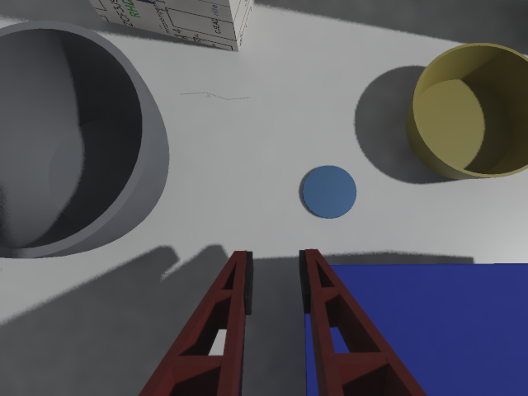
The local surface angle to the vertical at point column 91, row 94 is 19 deg.
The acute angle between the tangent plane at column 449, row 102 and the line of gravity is 90 deg.
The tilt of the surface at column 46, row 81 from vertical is 11 deg.
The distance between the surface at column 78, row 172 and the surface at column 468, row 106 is 17.4 centimeters.
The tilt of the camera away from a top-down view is 10 deg.
